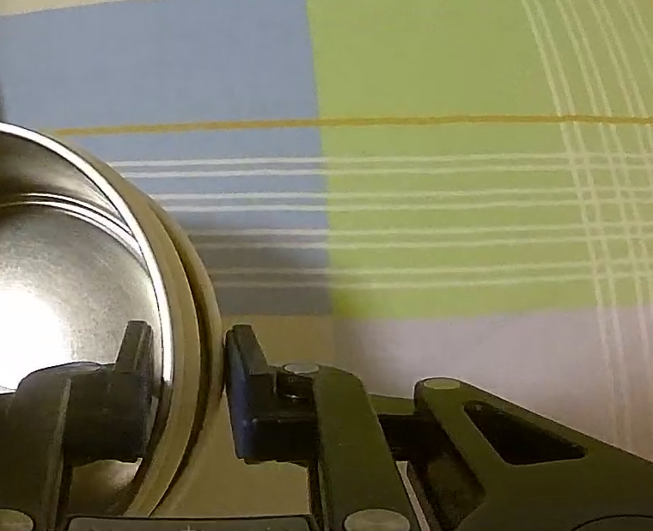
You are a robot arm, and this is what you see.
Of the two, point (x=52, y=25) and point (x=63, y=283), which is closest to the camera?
Point (x=63, y=283) is nearer the lens.
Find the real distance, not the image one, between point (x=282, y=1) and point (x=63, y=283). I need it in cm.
Estimated: 17.5 cm.
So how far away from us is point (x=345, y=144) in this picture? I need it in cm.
I'd estimate 24.6 cm.
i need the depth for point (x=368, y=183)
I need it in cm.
About 24.0 cm from the camera.
